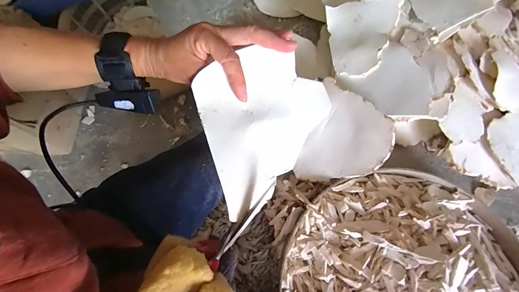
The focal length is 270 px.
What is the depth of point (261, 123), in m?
0.282
